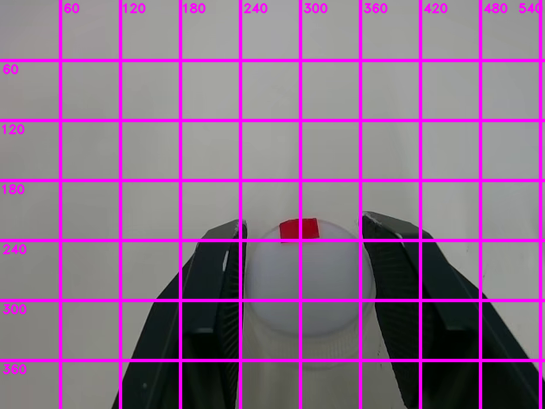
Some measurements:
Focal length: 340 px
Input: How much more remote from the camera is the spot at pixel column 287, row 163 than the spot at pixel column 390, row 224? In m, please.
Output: The range offset of the spot at pixel column 287, row 163 beyond the spot at pixel column 390, row 224 is 0.060 metres.
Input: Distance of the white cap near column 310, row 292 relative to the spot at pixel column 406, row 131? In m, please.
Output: The estimated distance from the white cap near column 310, row 292 to the spot at pixel column 406, row 131 is 0.106 metres.
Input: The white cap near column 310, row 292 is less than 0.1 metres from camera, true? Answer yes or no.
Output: Yes
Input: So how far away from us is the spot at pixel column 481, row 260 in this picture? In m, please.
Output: Measured from the camera, the spot at pixel column 481, row 260 is 0.120 metres away.
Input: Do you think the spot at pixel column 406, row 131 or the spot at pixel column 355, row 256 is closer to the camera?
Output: Of the spot at pixel column 406, row 131 and the spot at pixel column 355, row 256, the shallower in depth is the spot at pixel column 355, row 256.
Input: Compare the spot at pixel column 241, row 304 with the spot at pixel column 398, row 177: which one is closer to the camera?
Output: Out of the spot at pixel column 241, row 304 and the spot at pixel column 398, row 177, closest to the camera is the spot at pixel column 241, row 304.
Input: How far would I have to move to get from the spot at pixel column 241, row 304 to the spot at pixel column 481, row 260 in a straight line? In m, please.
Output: The 3D distance between the spot at pixel column 241, row 304 and the spot at pixel column 481, row 260 comes to 0.089 metres.
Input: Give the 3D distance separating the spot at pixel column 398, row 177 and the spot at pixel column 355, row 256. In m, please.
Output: The direct distance between the spot at pixel column 398, row 177 and the spot at pixel column 355, row 256 works out to 0.067 metres.
